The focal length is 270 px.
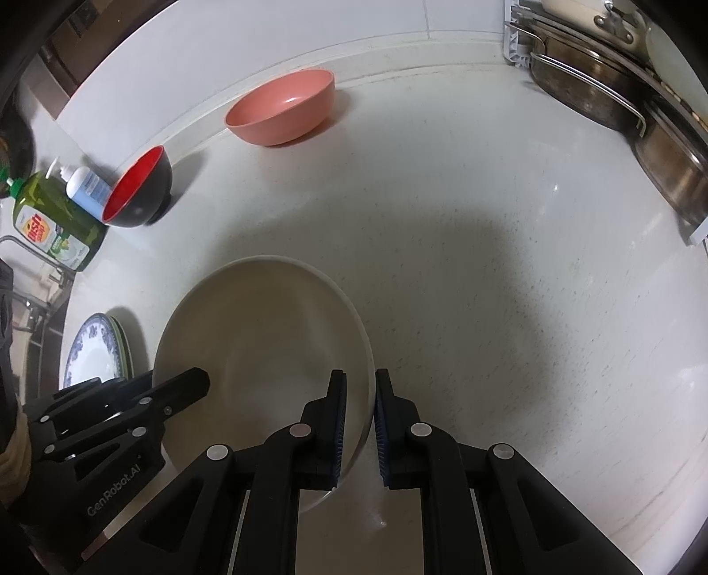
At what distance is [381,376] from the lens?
0.358 ft

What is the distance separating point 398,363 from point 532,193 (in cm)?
16.9

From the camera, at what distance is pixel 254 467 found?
64mm

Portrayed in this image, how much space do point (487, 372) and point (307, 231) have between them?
158 millimetres

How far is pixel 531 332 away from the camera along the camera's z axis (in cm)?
13.9

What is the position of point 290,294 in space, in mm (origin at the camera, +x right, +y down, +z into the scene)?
(-39, -6, 152)

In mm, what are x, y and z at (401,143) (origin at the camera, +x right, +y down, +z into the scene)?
(39, -147, 217)

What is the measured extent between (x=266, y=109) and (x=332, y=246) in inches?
9.04

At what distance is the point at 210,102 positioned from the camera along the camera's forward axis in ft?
0.892

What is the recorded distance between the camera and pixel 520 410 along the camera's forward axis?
0.125 meters

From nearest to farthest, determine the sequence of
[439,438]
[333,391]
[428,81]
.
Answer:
1. [439,438]
2. [333,391]
3. [428,81]

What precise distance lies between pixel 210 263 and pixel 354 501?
0.695 feet

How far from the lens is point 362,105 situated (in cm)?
25.8

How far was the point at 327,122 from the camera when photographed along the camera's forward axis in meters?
0.255

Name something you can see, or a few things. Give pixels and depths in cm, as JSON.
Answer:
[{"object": "large beige bowl", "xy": [266, 358], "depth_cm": 16.2}]

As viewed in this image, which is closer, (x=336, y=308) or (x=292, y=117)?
(x=336, y=308)

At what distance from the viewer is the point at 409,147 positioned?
213 mm
